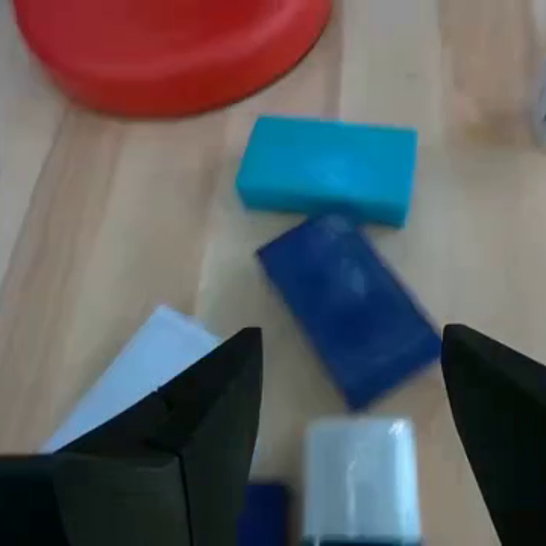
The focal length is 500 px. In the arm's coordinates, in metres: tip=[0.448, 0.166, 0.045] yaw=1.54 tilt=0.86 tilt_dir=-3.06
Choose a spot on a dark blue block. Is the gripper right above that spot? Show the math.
Dark blue block: at (372, 334)
Where the gripper would land: (374, 395)
Gap right in the image ≈ 0.000 m
Gap up in the image ≈ 0.017 m
Image right, in the arm's axes = (cos(yaw), sin(yaw)) = (cos(1.54), sin(1.54)) = (0.031, 1.000)
Image up, in the arm's axes = (-sin(yaw), cos(yaw)) = (-1.000, 0.031)
Move = gap right * image right + gap up * image up = 0.000 * (0.031, 1.000) + 0.017 * (-1.000, 0.031) = (-0.017, 0.001) m
Goal = tip + move = (0.448, 0.166) + (-0.017, 0.001) = (0.431, 0.167) m
Distance to move = sqrt((-0.017)^2 + 0.001^2) = 0.017 m
Lined up (within 0.02 m)? 0.017 < 0.02, so yes
